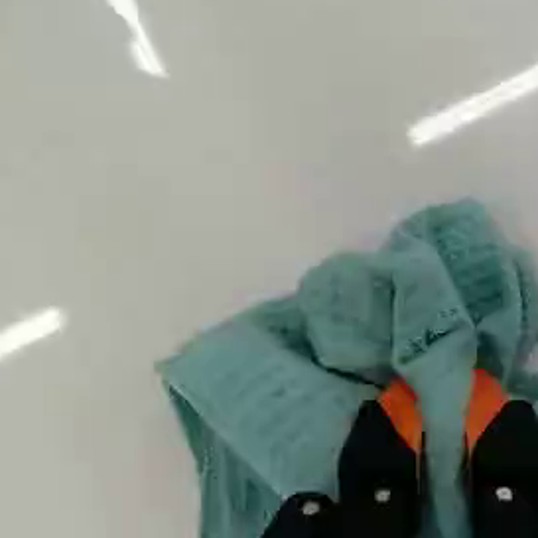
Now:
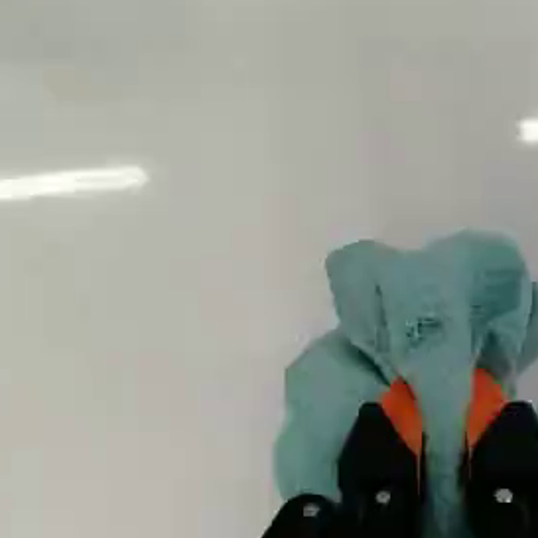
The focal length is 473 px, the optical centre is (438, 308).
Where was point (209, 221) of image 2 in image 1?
out of view
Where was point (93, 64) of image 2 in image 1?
out of view
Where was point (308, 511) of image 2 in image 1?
on the gripper
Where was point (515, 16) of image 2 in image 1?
out of view
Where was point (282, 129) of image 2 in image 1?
out of view
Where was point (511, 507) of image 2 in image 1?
on the gripper
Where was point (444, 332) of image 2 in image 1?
moved
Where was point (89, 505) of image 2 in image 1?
out of view
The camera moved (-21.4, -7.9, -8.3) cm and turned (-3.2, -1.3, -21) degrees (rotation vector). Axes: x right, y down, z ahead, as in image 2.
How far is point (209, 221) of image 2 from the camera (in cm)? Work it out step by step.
Match in image 1: out of view, so can't triangulate
Depth by eye ≈ 29.0 cm
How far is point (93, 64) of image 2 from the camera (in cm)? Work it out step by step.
Match in image 1: out of view, so can't triangulate
Depth by eye ≈ 29.2 cm
